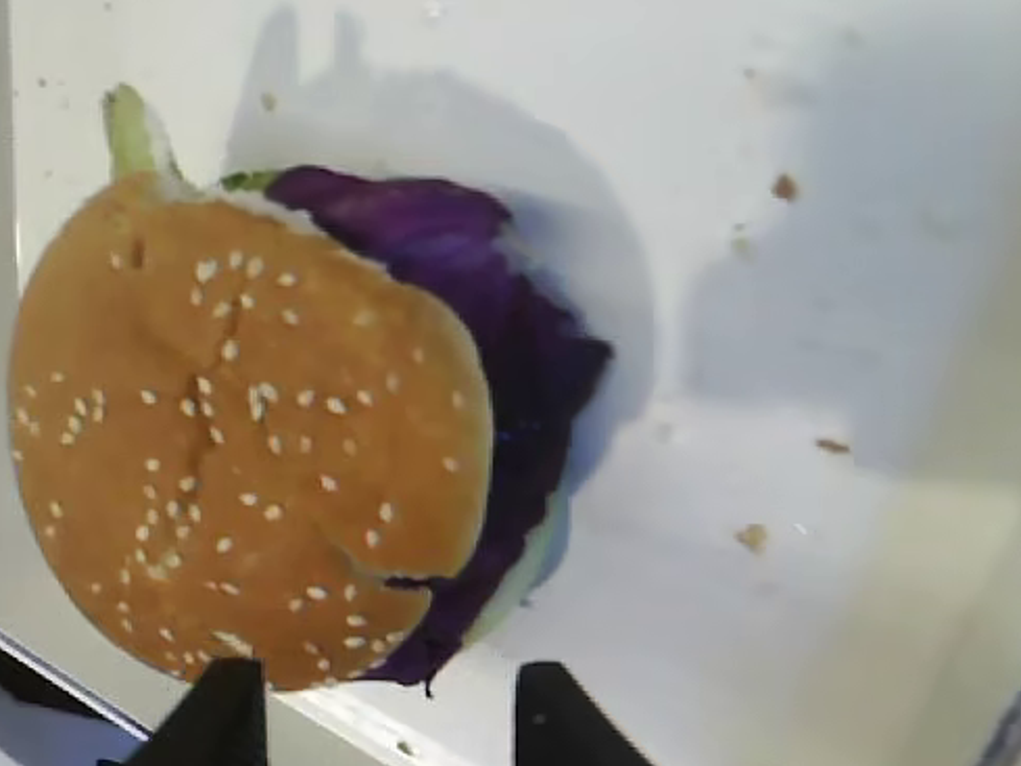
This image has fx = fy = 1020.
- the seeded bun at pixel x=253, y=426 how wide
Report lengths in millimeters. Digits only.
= 88
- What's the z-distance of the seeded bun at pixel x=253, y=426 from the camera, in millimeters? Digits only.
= 157
